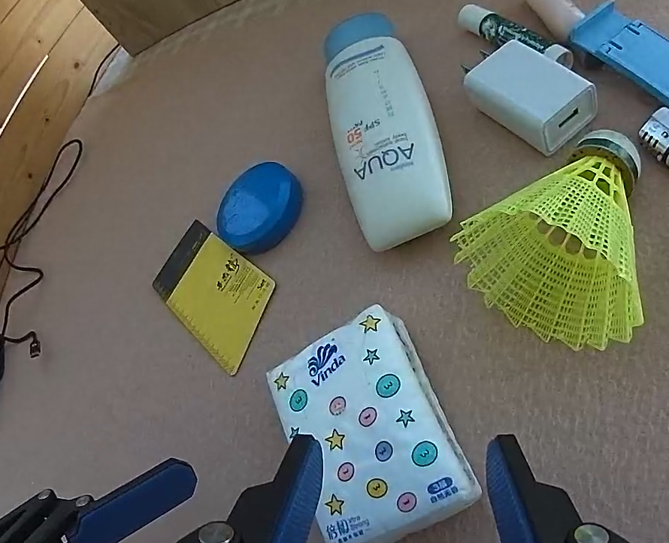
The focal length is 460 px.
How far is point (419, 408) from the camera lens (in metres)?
0.136

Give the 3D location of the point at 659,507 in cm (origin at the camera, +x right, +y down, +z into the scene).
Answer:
(10.1, 7.3, 10.6)

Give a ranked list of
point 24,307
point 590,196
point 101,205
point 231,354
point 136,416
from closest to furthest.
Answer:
point 590,196 < point 231,354 < point 136,416 < point 101,205 < point 24,307

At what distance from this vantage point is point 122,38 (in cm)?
48.0

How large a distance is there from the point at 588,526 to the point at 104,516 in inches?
6.27

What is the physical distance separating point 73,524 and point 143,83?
435 mm

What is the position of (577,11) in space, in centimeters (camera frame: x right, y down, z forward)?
(10.9, -13.0, 17.5)

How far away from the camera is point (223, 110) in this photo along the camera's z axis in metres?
0.316

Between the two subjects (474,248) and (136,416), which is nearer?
(474,248)

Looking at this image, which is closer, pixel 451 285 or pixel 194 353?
pixel 451 285

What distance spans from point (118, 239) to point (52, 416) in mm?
148

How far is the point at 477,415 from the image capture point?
15.1 cm

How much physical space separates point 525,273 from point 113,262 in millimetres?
285

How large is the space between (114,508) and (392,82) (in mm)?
211

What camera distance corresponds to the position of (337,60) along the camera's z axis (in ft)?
0.735

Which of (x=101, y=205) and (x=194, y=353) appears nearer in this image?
(x=194, y=353)

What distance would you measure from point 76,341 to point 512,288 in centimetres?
31.1

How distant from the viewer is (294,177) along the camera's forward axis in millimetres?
232

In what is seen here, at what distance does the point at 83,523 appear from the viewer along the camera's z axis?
0.134m

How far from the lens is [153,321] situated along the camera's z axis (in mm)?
266

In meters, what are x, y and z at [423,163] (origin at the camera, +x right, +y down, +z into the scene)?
(0.034, -0.043, 0.179)

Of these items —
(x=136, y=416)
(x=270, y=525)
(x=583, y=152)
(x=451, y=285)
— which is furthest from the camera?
(x=136, y=416)

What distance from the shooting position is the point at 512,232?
0.487 feet
